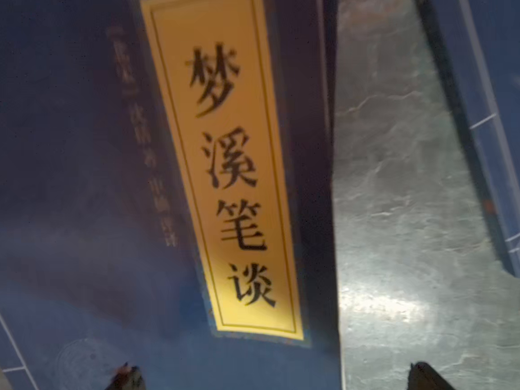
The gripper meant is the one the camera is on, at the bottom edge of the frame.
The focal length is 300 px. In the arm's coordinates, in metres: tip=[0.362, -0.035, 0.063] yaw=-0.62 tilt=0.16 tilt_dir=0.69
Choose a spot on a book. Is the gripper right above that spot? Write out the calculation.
Book: pixel (89, 89)
Where the gripper would land: (275, 350)
Offset right in the image ≈ -0.050 m
Offset up in the image ≈ 0.080 m
Image right, in the arm's axes = (cos(yaw), sin(yaw)) = (cos(-0.62), sin(-0.62)) = (0.814, -0.581)
Image up, in the arm's axes = (-sin(yaw), cos(yaw)) = (0.581, 0.814)
Move = offset right · image right + offset up · image up = -0.050 · (0.814, -0.581) + 0.080 · (0.581, 0.814) = (0.006, 0.094) m
New position = tip + move = (0.362, -0.035) + (0.006, 0.094) = (0.368, 0.059) m
Length of the move = √(0.006² + 0.094²) = 0.094 m
Lined up (within 0.02 m)? 0.094 ≥ 0.02, so no
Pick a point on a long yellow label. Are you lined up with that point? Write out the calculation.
Long yellow label: pixel (204, 20)
Where the gripper would land: (275, 350)
Offset right in the image ≈ -0.017 m
Offset up in the image ≈ 0.095 m
Image right, in the arm's axes = (cos(yaw), sin(yaw)) = (cos(-0.62), sin(-0.62)) = (0.814, -0.581)
Image up, in the arm's axes = (-sin(yaw), cos(yaw)) = (0.581, 0.814)
Move = offset right · image right + offset up · image up = -0.017 · (0.814, -0.581) + 0.095 · (0.581, 0.814) = (0.041, 0.087) m
New position = tip + move = (0.362, -0.035) + (0.041, 0.087) = (0.403, 0.052) m
Length of the move = √(0.041² + 0.087²) = 0.096 m
Lined up (within 0.02 m)? 0.096 ≥ 0.02, so no
